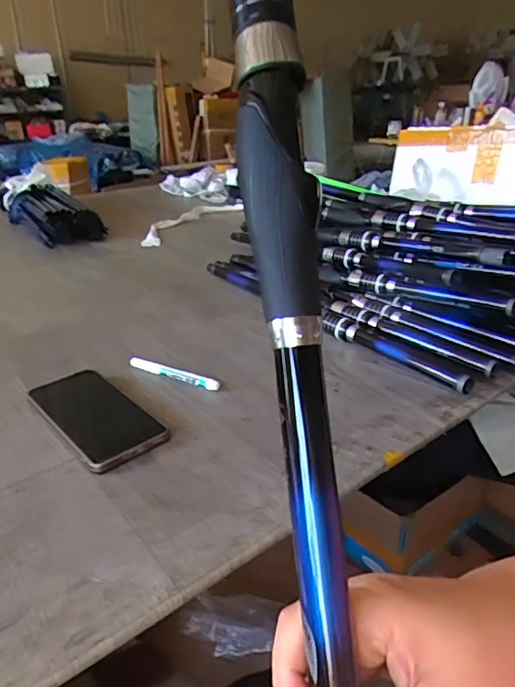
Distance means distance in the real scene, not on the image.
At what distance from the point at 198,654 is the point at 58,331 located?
24.62 inches

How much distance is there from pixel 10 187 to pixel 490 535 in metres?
1.461

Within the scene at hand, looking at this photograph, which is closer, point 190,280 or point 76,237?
point 190,280

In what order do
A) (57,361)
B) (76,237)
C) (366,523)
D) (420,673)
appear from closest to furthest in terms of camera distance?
1. (420,673)
2. (57,361)
3. (366,523)
4. (76,237)

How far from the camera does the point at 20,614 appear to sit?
31.0 cm

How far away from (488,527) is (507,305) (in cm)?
81.9

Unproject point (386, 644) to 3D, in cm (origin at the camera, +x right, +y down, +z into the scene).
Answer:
(5.1, 11.9, 20.2)

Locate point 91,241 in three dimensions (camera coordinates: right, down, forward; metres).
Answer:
(-0.368, -0.226, 1.137)

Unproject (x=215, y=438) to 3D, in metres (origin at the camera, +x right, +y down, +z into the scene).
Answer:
(-0.038, 0.085, 0.461)

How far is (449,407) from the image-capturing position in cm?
49.1

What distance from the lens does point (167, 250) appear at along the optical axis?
3.462 feet

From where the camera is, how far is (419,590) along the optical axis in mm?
216

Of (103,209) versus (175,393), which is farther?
(103,209)

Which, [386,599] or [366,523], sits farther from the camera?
[366,523]

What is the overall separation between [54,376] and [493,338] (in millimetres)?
505

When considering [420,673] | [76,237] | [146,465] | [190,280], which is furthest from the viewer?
[76,237]

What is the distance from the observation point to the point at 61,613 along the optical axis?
31.1 centimetres

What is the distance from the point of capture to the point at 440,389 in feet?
1.706

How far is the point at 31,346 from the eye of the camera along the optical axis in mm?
656

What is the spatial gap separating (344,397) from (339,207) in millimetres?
445

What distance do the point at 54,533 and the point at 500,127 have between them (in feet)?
3.081

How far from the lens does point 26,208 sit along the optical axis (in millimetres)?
1237

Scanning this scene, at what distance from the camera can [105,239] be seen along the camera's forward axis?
3.768 ft
